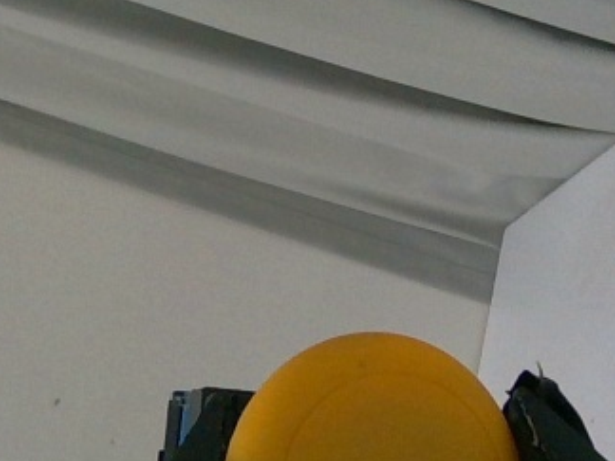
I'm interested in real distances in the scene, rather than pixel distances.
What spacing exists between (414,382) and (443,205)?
781 mm

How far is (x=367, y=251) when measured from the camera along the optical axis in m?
0.869

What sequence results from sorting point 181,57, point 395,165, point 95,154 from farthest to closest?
point 95,154
point 395,165
point 181,57

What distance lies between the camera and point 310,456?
83 mm

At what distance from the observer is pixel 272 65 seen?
0.635 meters

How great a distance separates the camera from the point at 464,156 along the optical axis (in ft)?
2.409

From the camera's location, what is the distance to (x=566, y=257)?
0.709 metres

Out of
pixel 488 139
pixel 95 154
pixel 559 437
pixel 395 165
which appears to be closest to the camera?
pixel 559 437

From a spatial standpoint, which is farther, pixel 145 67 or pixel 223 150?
pixel 223 150

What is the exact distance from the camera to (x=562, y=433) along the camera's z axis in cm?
8.7

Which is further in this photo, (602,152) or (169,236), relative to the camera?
(169,236)

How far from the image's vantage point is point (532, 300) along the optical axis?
2.482 feet

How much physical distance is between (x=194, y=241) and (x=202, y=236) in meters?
0.011

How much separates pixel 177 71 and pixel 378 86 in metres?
0.179

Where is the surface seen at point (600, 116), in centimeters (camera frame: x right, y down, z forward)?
(24.3, -9.5, 63.6)

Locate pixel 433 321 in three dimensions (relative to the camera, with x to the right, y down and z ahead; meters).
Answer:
(0.142, 0.103, 0.857)

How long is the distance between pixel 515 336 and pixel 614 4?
1.210 feet

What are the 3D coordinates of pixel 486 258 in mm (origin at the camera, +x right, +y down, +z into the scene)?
(210, 34, 895)

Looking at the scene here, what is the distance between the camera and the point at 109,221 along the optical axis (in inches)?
32.28

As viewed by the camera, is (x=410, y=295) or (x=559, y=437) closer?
(x=559, y=437)

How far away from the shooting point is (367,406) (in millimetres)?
86

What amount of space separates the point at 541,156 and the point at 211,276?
0.362 meters

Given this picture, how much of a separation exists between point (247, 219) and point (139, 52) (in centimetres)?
25.7
